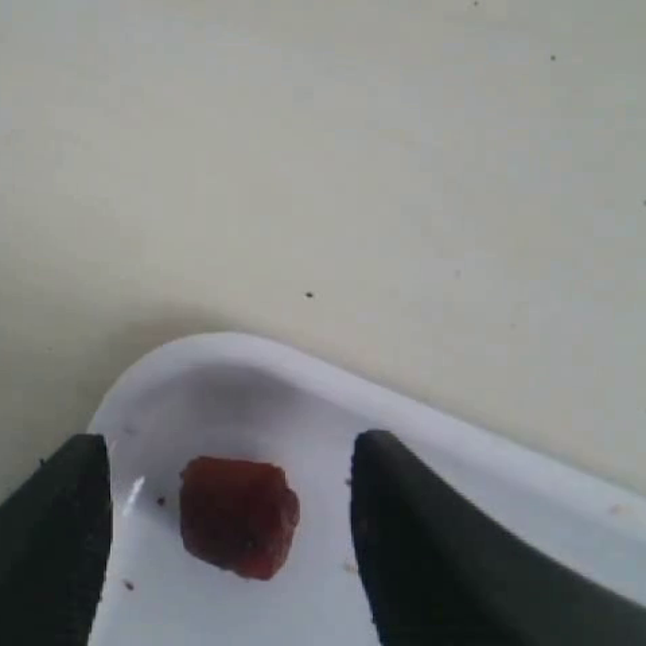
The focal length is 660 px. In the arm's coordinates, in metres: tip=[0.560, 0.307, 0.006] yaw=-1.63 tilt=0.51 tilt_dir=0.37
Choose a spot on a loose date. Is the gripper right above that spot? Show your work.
Loose date: pixel (238, 517)
Going straight down, the gripper lands at: (244, 474)
Offset right in the picture: about -0.001 m
Offset up in the picture: about -0.008 m
Picture right, in the arm's axes = (cos(yaw), sin(yaw)) = (cos(-1.63), sin(-1.63)) = (-0.059, -0.998)
Picture up, in the arm's axes = (-sin(yaw), cos(yaw)) = (0.998, -0.059)
Move = offset right * picture right + offset up * picture up = -0.001 * (-0.059, -0.998) + (-0.008) * (0.998, -0.059) = (-0.008, 0.001) m
Goal = tip + move = (0.560, 0.307) + (-0.008, 0.001) = (0.552, 0.308) m
Distance to move = sqrt((-0.008)^2 + 0.001^2) = 0.008 m
Lined up (within 0.02 m)? 0.008 < 0.02, so yes
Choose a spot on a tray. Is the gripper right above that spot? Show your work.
Tray: pixel (202, 362)
Going straight down, the gripper lands at: (244, 474)
Offset right in the picture: about -0.012 m
Offset up in the picture: about 0.021 m
Picture right, in the arm's axes = (cos(yaw), sin(yaw)) = (cos(-1.63), sin(-1.63)) = (-0.059, -0.998)
Picture up, in the arm's axes = (-sin(yaw), cos(yaw)) = (0.998, -0.059)
Move = offset right * picture right + offset up * picture up = -0.012 * (-0.059, -0.998) + 0.021 * (0.998, -0.059) = (0.022, 0.011) m
Goal = tip + move = (0.560, 0.307) + (0.022, 0.011) = (0.582, 0.318) m
Distance to move = sqrt(0.022^2 + 0.011^2) = 0.025 m
Lined up (within 0.02 m)? 0.025 >= 0.02, so no
